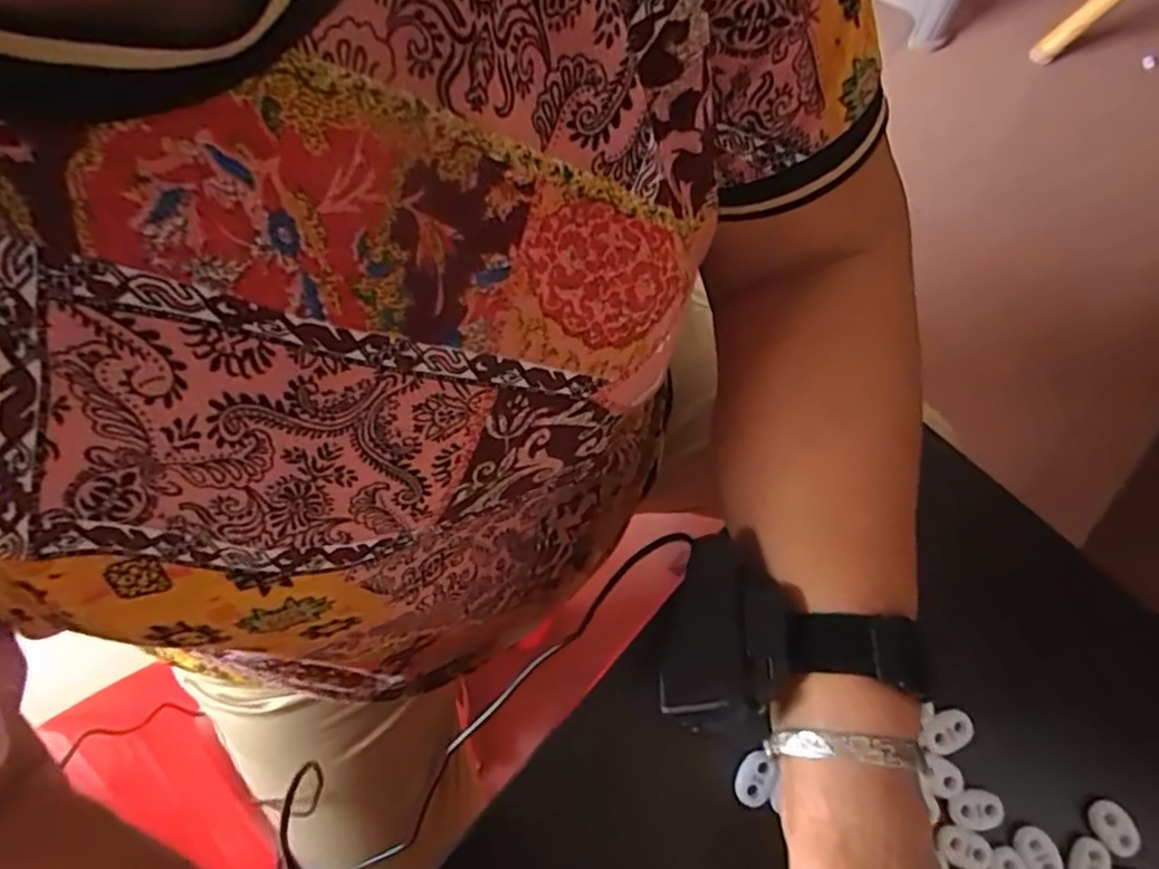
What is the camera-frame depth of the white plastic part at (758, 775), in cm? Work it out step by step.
Edges: (755, 749), (755, 809)
True span parallel to the image plane ≈ 2.6 cm
Apparent span = 809 - 749 = 60 px
Focal length ≈ 740 px
Distance = focal length * true span / apparent span = 740 * 2.6 / 60 = 32.1 cm
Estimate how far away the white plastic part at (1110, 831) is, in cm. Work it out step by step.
Edges: (1093, 802), (1136, 853)
True span parallel to the image plane ≈ 2.9 cm
Apparent span = sqrt((1136 - 1093)^2 + (853 - 802)^2) = 67 px
Distance = focal length * true span / apparent span = 740 * 2.9 / 67 = 32.0 cm
